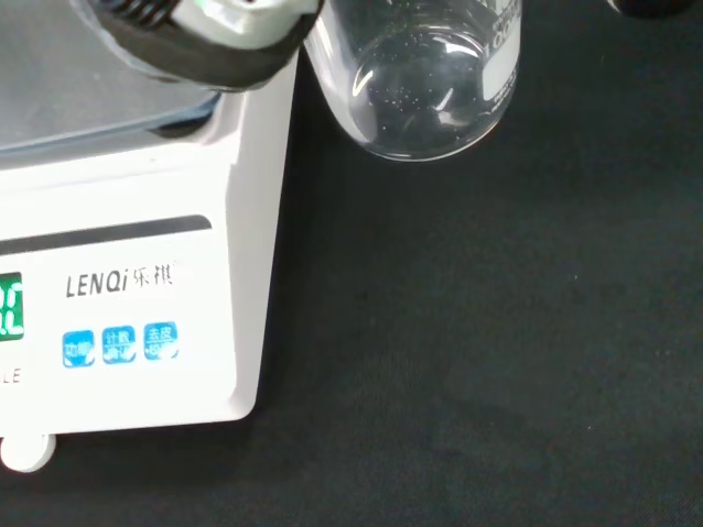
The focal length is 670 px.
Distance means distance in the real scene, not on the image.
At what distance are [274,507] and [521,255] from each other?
0.132 meters

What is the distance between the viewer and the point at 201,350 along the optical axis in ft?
0.774

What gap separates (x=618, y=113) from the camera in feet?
0.969

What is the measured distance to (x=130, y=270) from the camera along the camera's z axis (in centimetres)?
24.5

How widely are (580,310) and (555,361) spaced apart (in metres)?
0.023

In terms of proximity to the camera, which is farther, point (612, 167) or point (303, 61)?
point (303, 61)

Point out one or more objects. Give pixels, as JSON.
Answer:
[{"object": "empty beaker", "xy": [424, 78]}]

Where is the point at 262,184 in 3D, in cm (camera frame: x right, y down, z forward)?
(-3.7, -3.3, 27.9)

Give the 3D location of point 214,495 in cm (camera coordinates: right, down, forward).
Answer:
(-4.8, 8.2, 23.8)

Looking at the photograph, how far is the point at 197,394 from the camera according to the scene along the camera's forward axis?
234 millimetres

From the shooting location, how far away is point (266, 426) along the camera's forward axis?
9.77 inches

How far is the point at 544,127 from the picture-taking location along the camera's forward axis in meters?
0.301

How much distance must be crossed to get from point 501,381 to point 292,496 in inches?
3.26

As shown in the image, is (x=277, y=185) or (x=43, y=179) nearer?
(x=43, y=179)

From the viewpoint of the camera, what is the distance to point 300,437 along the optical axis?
0.796ft

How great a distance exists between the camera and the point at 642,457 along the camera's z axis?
0.700 feet

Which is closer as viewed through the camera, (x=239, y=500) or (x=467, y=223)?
(x=239, y=500)

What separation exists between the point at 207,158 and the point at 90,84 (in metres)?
0.063
